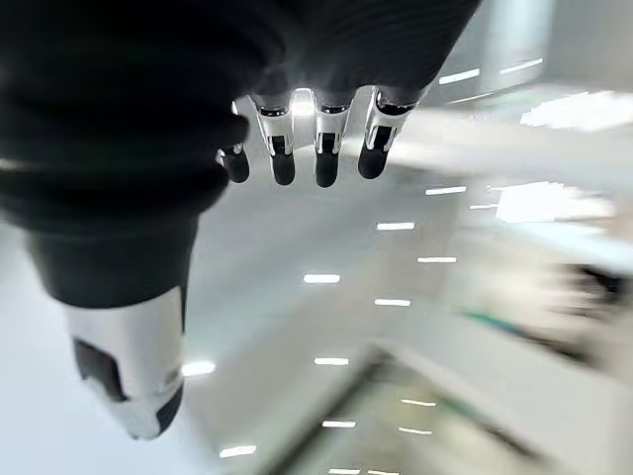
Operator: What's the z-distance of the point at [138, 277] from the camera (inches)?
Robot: 2.3 inches
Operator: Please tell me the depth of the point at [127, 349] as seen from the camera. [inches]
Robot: 2.6 inches
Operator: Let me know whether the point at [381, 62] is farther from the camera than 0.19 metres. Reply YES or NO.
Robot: NO
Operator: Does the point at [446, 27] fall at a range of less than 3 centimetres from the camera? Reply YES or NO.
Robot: NO
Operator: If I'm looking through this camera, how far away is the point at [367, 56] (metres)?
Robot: 0.074 metres
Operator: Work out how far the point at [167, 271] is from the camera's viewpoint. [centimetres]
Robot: 6.1 centimetres
